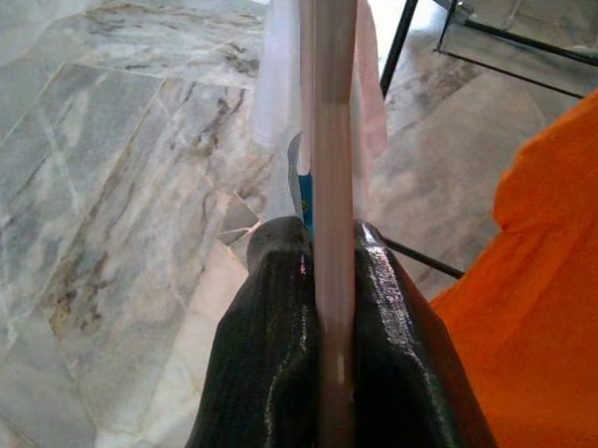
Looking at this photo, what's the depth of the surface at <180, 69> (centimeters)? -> That's 115.2 centimeters.
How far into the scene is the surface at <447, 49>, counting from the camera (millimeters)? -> Close to 1179 millimeters.
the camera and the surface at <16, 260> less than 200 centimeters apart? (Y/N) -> Y.
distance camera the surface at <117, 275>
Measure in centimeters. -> It's roughly 86.5 centimeters from the lens.
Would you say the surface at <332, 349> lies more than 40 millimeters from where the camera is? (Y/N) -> Y.
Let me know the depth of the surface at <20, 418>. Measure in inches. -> About 29.2 inches from the camera.
